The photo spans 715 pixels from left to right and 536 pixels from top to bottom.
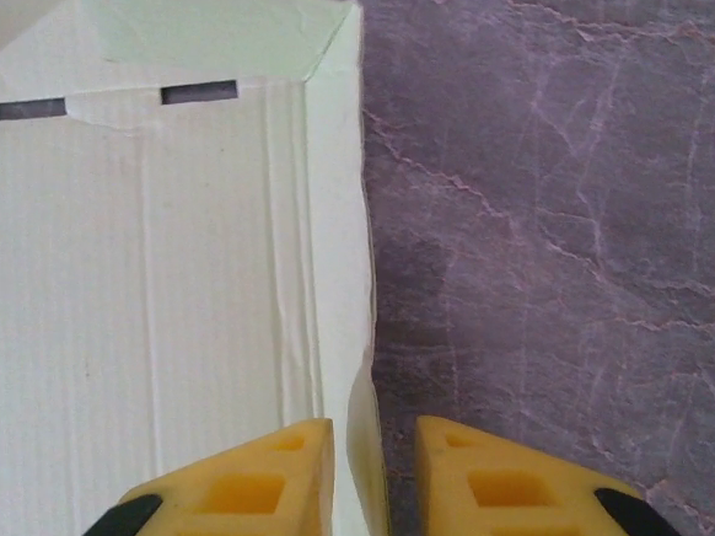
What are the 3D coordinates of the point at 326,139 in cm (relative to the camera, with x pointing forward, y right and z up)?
(11.9, -0.8, 3.2)

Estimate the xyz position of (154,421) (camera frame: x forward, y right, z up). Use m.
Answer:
(0.122, -0.051, -0.038)

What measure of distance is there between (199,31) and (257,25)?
0.59 inches

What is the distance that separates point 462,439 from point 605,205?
2.82 inches

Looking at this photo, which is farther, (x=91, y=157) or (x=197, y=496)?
(x=91, y=157)

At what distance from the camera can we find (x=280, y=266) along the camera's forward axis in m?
0.121

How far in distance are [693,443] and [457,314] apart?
6.5 cm

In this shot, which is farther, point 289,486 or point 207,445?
point 207,445

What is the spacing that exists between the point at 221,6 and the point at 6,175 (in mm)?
71

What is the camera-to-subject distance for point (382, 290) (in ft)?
0.392

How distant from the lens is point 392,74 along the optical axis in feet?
0.395

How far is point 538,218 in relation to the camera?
0.385 ft

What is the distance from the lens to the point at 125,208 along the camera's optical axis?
12.4 cm

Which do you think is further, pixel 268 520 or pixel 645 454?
pixel 645 454

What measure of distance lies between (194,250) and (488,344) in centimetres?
7.7

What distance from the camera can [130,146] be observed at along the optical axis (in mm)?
124

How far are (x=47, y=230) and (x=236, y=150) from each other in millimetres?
53

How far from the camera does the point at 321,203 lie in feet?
0.393

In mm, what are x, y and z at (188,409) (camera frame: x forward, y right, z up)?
(122, -42, -36)

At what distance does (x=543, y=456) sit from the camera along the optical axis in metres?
0.073

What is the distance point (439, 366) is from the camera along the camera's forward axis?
0.118 m
